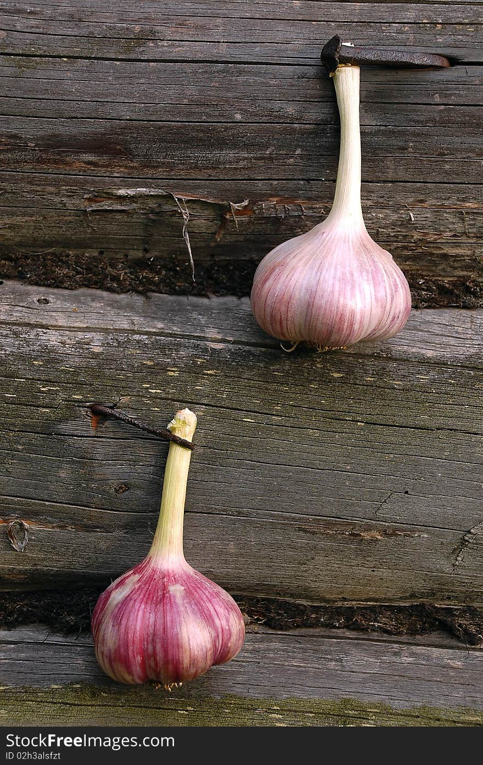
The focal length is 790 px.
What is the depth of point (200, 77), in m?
0.309
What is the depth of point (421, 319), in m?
0.323
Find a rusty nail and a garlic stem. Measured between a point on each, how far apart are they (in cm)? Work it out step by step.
Rusty nail: pixel (375, 56), depth ~ 29.5 cm
Garlic stem: pixel (348, 150), depth ~ 29.8 cm
Difference across the image ~ 3.6 cm
Depth difference = 29.8 - 29.5 = 0.3 cm
Total distance = sqrt(difference across the image**2 + depth difference**2) = sqrt(3.6**2 + 0.3**2) = 3.6 cm
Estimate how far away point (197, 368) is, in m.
0.321
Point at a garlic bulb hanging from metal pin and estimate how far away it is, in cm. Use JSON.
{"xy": [333, 262], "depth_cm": 28.6}
